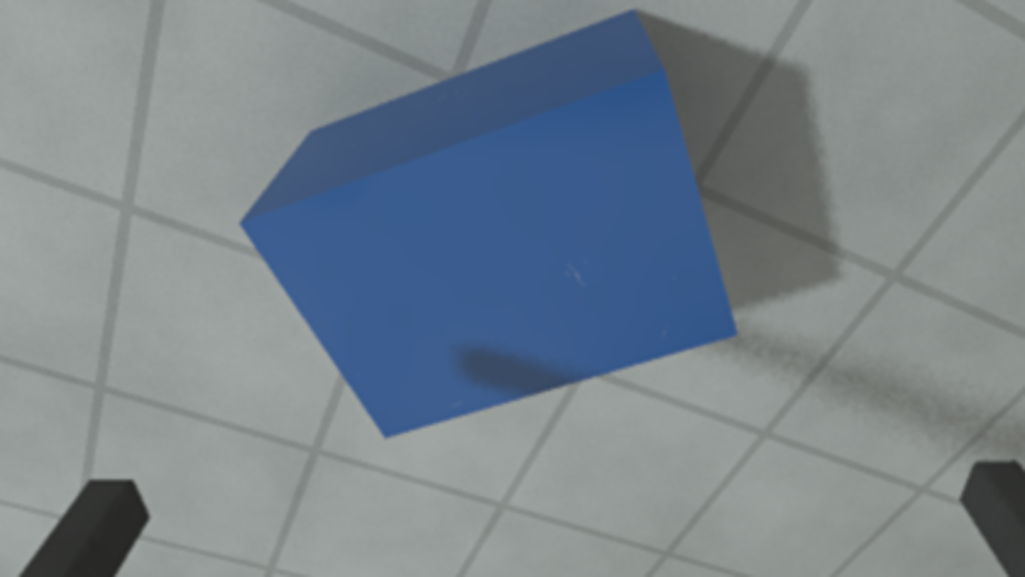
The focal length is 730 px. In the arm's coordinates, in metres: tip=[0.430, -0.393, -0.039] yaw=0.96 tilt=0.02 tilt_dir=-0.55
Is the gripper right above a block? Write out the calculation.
Block: at (500, 231)
Going straight down, the gripper lands at: (554, 285)
Error right in the image ≈ -0.009 m
Error up in the image ≈ 0.011 m
Image right, in the arm's axes = (cos(yaw), sin(yaw)) = (cos(0.96), sin(0.96)) = (0.574, 0.819)
Image up, in the arm's axes = (-sin(yaw), cos(yaw)) = (-0.819, 0.574)
Move = error right × image right + error up × image up = -0.009 × (0.574, 0.819) + 0.011 × (-0.819, 0.574) = (-0.014, -0.001) m
New position = tip + move = (0.430, -0.393) + (-0.014, -0.001) = (0.416, -0.394) m
Length of the move = √((-0.014)² + (-0.001)²) = 0.014 m
Lined up (within 0.02 m)? 0.014 < 0.02, so yes
